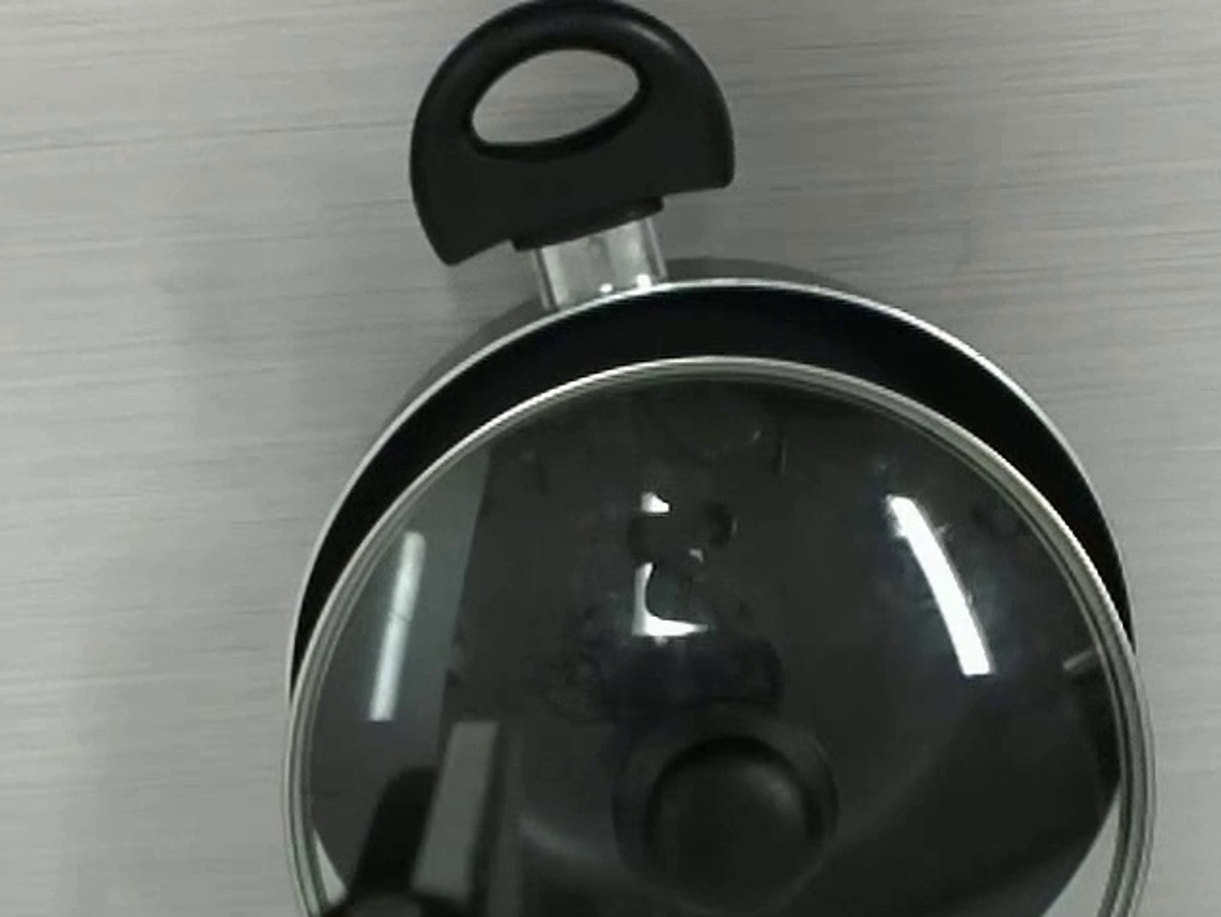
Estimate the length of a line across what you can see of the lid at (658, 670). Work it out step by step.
Actual span ≈ 24.3 cm
Edge pixels: (347, 567), (1144, 831)
Apparent span = sqrt((1144 - 347)^2 + (831 - 567)^2) = 840 px
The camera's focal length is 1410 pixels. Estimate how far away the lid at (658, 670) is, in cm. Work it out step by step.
Distance from the camera = focal length * actual span / apparent span = 1410 * 24.3 / 840 = 40.8 cm
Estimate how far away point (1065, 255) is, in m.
0.471
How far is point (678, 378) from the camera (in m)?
0.378
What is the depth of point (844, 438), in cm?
38.3
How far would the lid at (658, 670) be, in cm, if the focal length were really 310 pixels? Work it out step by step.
Distance from the camera = focal length * actual span / apparent span = 310 * 24.3 / 840 = 9.0 cm
